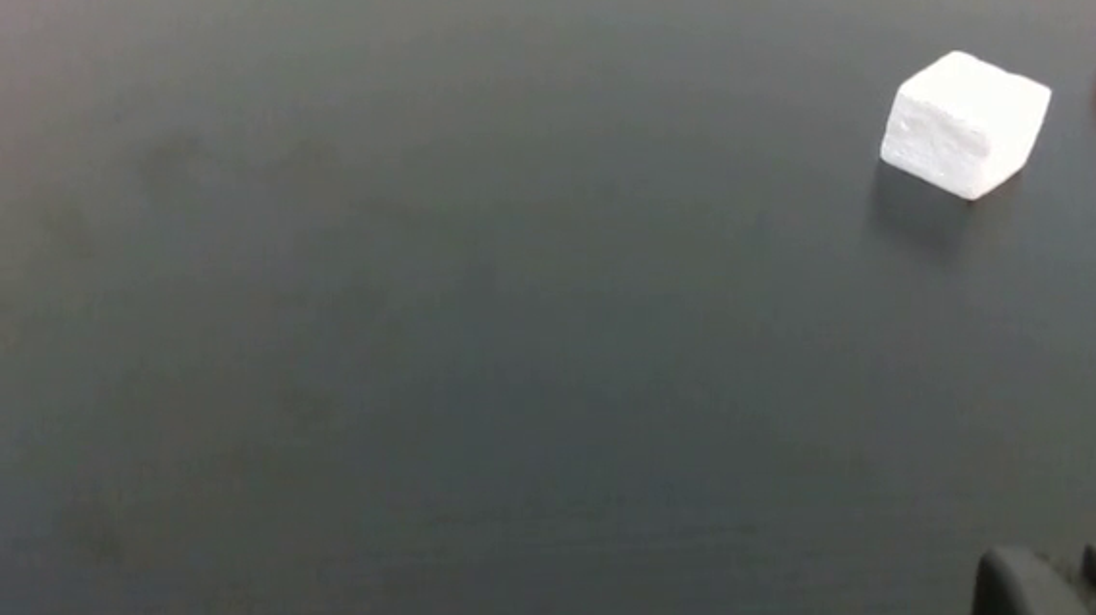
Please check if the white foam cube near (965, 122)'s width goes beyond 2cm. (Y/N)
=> Y
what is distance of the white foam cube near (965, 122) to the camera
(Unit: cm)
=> 36.1cm
